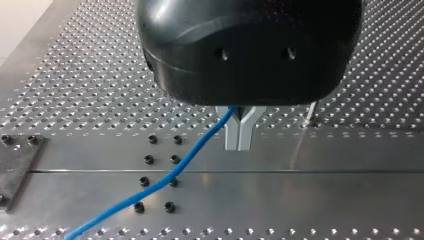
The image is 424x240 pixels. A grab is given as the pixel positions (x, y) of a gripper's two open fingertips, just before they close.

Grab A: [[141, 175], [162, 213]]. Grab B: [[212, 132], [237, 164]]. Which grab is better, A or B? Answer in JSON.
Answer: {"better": "A", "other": "slips"}

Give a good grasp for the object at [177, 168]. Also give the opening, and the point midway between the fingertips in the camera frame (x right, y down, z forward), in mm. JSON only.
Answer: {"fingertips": [[159, 174], [177, 194]], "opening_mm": 32, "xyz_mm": [-50, 58, 322]}

